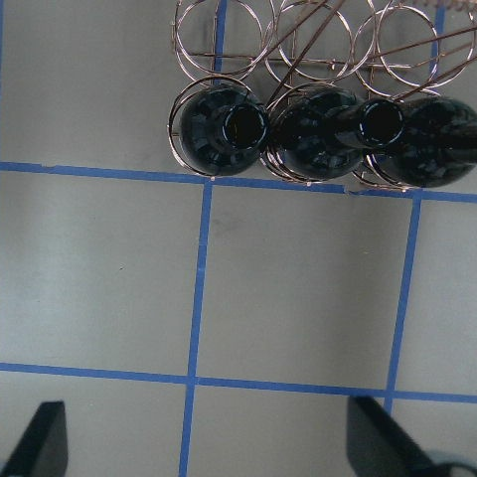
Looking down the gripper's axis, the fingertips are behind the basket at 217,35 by 14 inches.
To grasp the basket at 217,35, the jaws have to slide right.
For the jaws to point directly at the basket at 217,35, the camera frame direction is up.
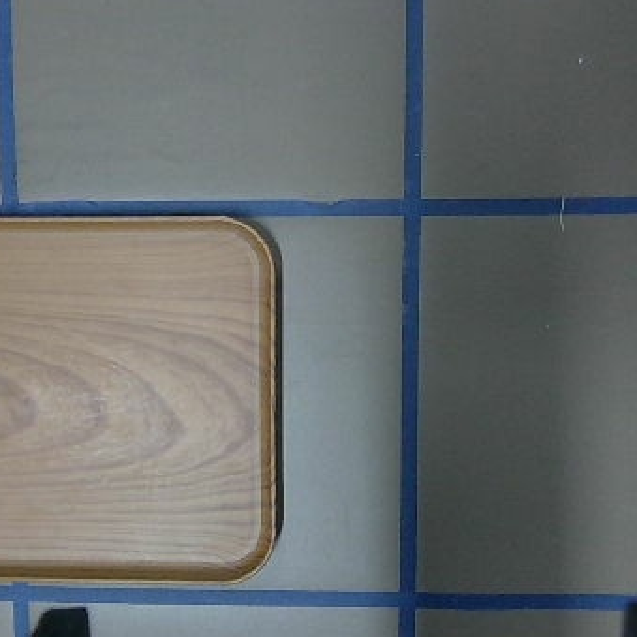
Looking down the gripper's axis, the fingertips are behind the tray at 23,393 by 15 inches.
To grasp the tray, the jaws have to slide left.
